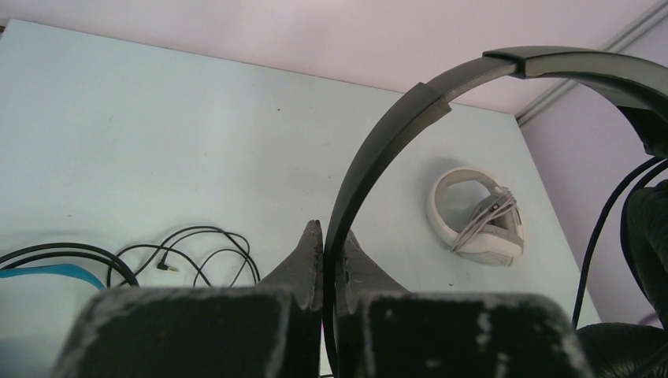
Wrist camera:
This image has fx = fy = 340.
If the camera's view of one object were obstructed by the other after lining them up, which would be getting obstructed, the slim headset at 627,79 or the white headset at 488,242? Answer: The white headset
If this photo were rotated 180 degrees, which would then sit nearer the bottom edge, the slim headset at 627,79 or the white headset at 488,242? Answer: The slim headset
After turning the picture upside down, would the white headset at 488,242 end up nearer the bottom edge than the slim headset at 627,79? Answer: No
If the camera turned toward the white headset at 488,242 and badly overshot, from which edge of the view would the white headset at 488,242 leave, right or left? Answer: Left
